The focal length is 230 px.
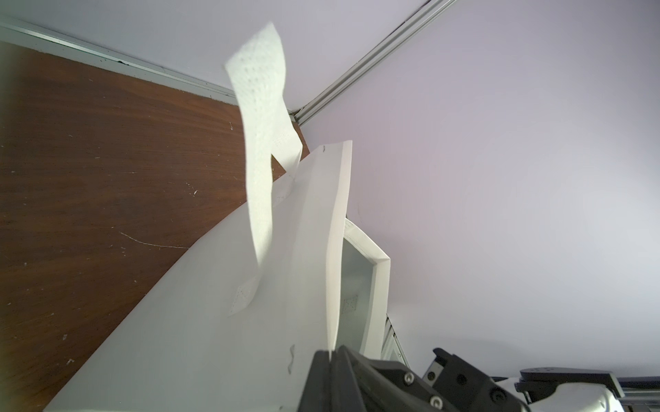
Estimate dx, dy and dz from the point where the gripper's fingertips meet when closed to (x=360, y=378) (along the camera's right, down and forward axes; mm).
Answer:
(13, 13, 6)

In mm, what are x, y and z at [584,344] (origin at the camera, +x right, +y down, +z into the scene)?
(588, 259, 530)

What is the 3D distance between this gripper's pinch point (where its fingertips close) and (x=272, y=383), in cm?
3.1

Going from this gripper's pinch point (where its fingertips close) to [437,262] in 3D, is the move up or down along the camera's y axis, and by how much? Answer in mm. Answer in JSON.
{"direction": "down", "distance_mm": 54}

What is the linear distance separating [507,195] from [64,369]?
2.602 ft

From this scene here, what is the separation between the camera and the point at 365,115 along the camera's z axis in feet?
2.30

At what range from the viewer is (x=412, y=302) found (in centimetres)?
71.8

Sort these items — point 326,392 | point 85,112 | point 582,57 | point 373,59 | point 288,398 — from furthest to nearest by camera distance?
point 373,59, point 582,57, point 85,112, point 288,398, point 326,392

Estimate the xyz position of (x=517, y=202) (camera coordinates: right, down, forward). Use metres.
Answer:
(0.447, -0.048, 0.551)

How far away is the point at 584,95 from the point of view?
0.47 meters

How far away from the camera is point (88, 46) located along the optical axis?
34.7cm

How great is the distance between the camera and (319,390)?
0.07 meters

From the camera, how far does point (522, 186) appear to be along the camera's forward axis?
542 mm

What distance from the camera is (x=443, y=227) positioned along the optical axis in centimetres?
63.9

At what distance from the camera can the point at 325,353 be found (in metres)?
0.09

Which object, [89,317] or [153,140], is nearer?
[89,317]

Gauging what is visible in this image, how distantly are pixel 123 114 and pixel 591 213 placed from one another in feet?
2.92

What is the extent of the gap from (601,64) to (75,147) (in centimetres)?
89.3

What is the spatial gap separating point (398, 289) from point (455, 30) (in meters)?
0.67

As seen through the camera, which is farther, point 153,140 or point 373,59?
point 373,59

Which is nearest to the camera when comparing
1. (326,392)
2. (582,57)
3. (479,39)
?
(326,392)

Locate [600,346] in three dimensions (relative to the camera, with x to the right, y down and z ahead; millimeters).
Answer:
(611, 259, 519)

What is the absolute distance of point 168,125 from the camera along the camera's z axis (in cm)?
40.3

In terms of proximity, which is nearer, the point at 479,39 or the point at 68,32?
the point at 68,32

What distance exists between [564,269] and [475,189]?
0.25 metres

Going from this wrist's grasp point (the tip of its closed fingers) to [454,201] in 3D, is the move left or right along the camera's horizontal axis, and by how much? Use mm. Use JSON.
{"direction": "right", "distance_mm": 332}

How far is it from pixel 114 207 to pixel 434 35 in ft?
2.45
